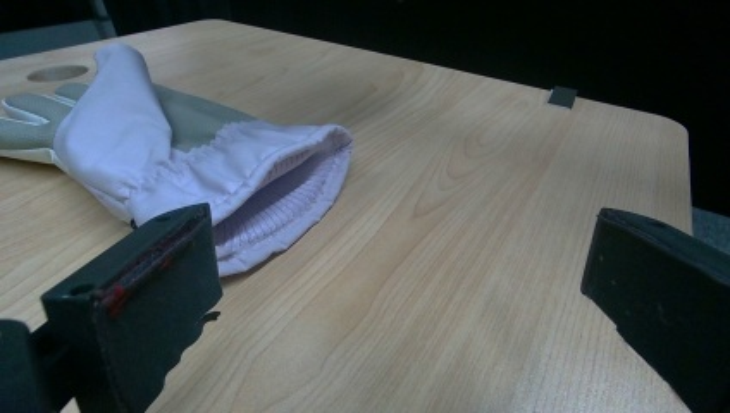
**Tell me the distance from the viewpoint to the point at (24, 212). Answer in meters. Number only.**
0.197

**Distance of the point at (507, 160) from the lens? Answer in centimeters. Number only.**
25.6

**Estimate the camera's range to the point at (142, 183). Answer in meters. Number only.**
0.170

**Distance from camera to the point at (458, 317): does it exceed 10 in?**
no

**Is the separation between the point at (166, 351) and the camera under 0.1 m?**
yes

